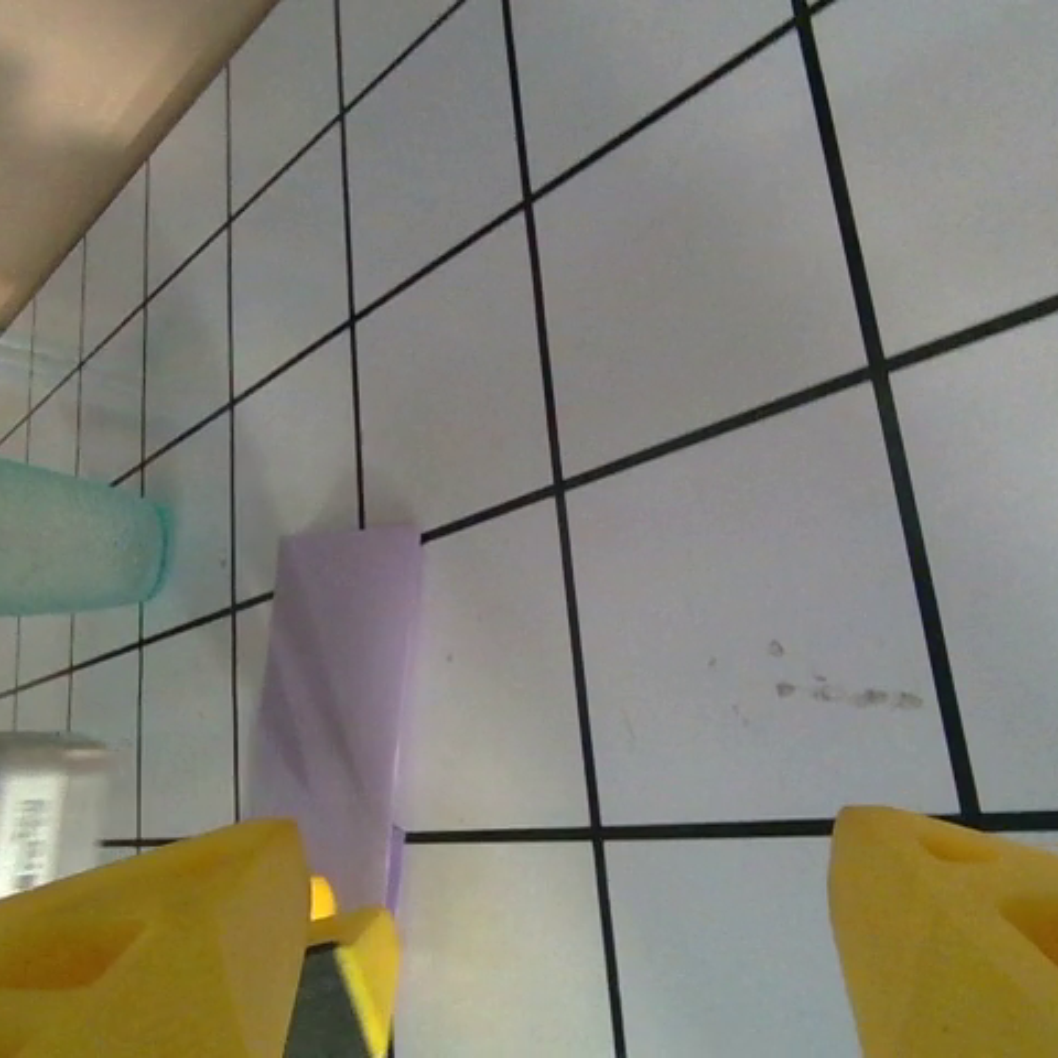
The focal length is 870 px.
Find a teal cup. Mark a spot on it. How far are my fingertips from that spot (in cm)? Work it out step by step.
Where the fingertips would meet: pixel (563, 859), depth ≈ 9.3 cm
Teal cup: pixel (27, 534), depth ≈ 38.3 cm
Forward = object depth − fingertip depth = 38.3 − 9.3 = 29.0 cm
Right of the fingertips ≈ -23.1 cm
Down from the fingertips ≈ -3.6 cm
Distance = √(forward² + right² + down²) = √(29.0² + (-23.1)² + (-3.6)²) = 37.3 cm
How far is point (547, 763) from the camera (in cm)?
25.4
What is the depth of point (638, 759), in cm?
23.2
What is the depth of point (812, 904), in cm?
19.5
